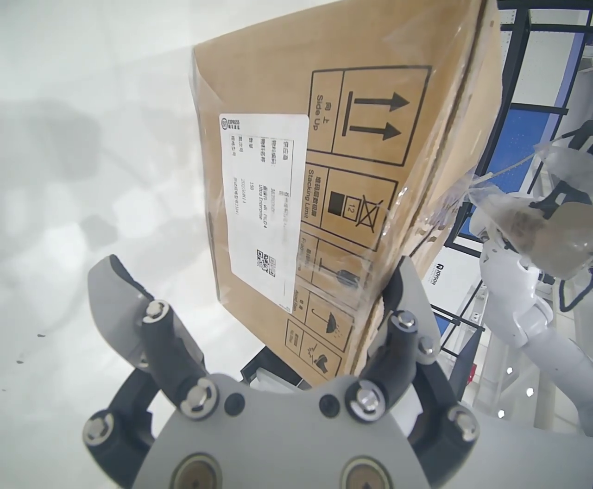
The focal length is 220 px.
### I want to know how far the white shipping label at (x=263, y=204) is from the camera. [metres] Use a full sentence.
Judging by eye, the white shipping label at (x=263, y=204) is 0.136 meters from the camera.

### How far back from the lens is point (x=426, y=341) (metres)? Use a full sentence.
From where the picture was taken, point (x=426, y=341) is about 0.080 meters away.

### camera to point (x=410, y=206) distance pls
[metres] Tell me briefly.
The z-distance from the camera to point (x=410, y=206) is 0.085 meters.

